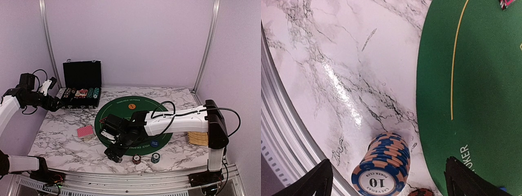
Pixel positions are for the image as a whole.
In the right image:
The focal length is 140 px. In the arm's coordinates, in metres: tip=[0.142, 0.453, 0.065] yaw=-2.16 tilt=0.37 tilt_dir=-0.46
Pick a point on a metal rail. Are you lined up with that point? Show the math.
Metal rail: at (277, 135)
Where the gripper would land: (389, 168)
Error right in the picture ~ -0.166 m
Error up in the picture ~ -0.007 m, ignoring height (the point only appears above the landing spot because of the viewpoint)
Picture right, in the arm's axes = (cos(yaw), sin(yaw)) = (cos(-2.16), sin(-2.16)) = (-0.556, -0.831)
Picture up, in the arm's axes = (-sin(yaw), cos(yaw)) = (0.831, -0.556)
Move = error right * picture right + error up * picture up = -0.166 * (-0.556, -0.831) + (-0.007) * (0.831, -0.556) = (0.086, 0.142) m
Target = tip + move = (0.142, 0.453) + (0.086, 0.142) = (0.228, 0.595) m
Length of the move = sqrt(0.086**2 + 0.142**2) = 0.166 m
Lined up (within 0.02 m)? 0.166 >= 0.02, so no
